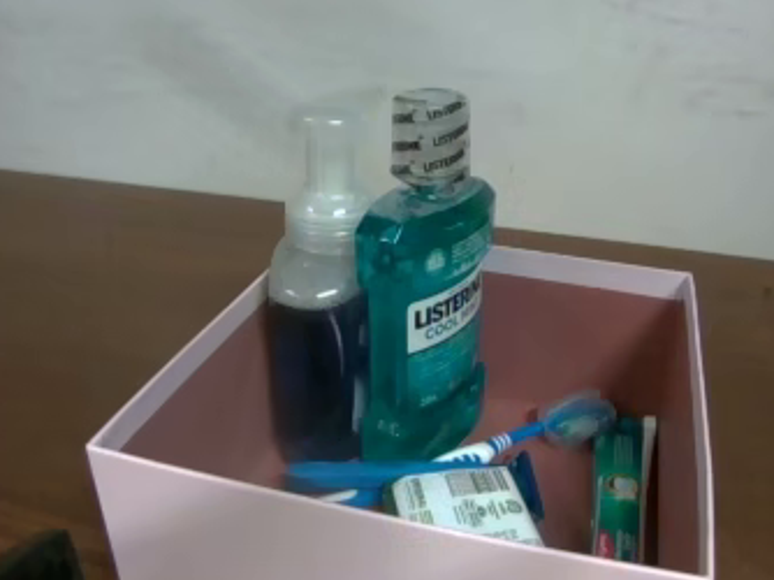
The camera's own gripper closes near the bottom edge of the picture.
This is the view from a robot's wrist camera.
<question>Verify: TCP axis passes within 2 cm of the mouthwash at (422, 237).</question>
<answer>Nope.</answer>
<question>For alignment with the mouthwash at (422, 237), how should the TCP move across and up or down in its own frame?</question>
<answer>Left by 0.4 in and down by 1.4 in.</answer>
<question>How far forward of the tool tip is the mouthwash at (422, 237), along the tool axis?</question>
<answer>8.4 in.</answer>
